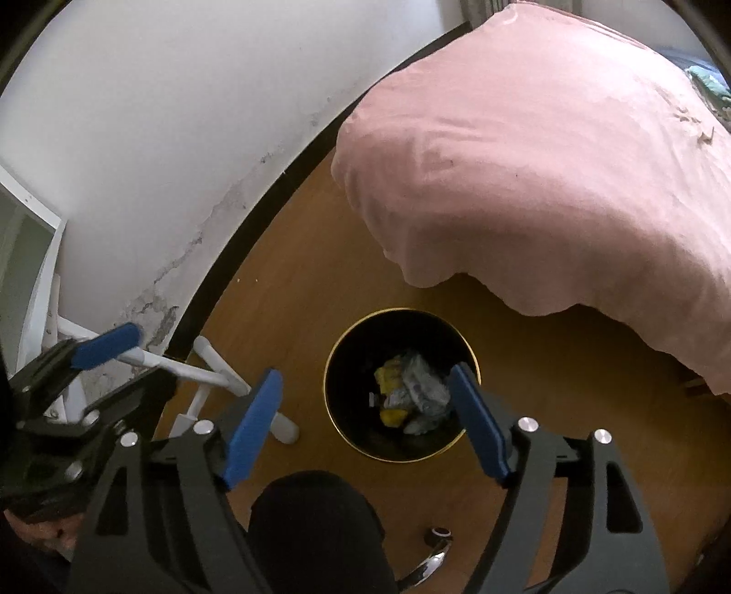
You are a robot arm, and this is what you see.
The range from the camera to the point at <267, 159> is 86 centimetres.
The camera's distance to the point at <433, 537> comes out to 44 centimetres.
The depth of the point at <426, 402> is 51 centimetres.
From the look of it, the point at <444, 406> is 50 centimetres from the camera.
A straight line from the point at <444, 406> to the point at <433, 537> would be 33 centimetres long.
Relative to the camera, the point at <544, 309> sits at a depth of 36 centimetres.
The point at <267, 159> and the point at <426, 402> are 91 centimetres apart.
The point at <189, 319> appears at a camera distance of 83 centimetres.
